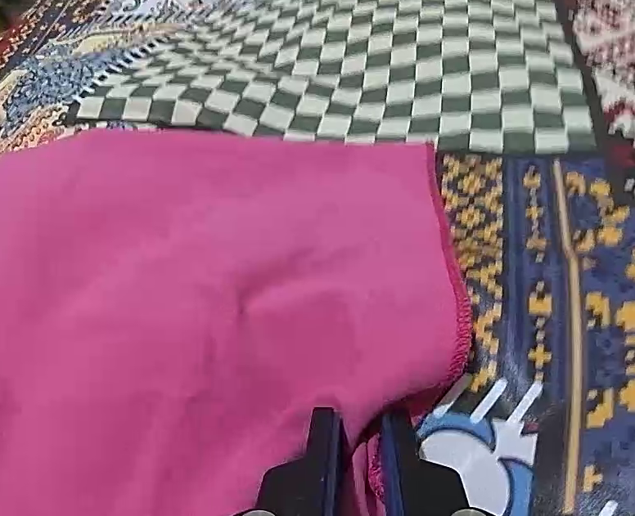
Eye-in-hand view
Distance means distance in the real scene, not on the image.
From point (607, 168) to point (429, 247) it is nine centimetres.
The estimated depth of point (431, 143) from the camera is twenty-one centimetres.
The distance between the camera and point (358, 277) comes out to fifteen centimetres.
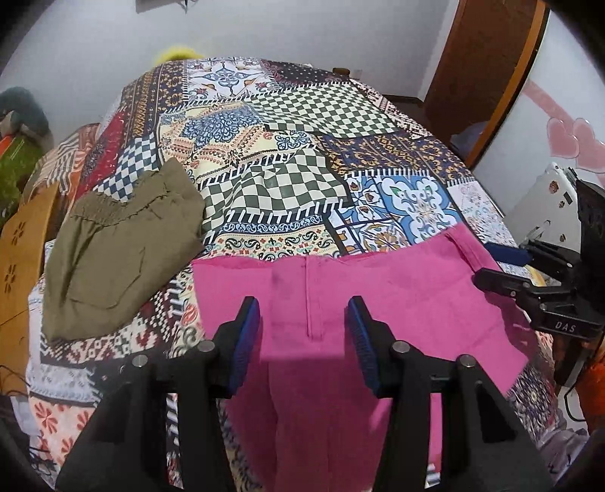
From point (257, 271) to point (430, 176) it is thirty-one centimetres.
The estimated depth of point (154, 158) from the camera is twenty-nine centimetres.
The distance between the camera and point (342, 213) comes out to twenty-four centimetres.
